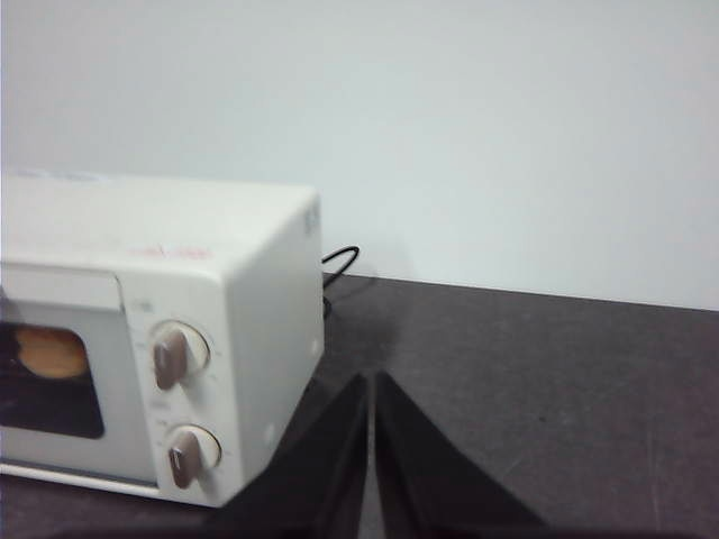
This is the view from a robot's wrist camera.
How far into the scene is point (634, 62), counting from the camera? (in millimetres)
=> Maybe 601 mm.
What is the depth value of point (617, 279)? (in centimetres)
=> It's roughly 70.4 cm from the lens.
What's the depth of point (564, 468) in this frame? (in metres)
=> 0.425 m, roughly.
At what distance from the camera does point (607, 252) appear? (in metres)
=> Point (607, 252) sits about 0.692 m away.
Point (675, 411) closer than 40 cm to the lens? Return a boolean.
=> False
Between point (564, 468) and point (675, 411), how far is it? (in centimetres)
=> Approximately 15.6 cm.
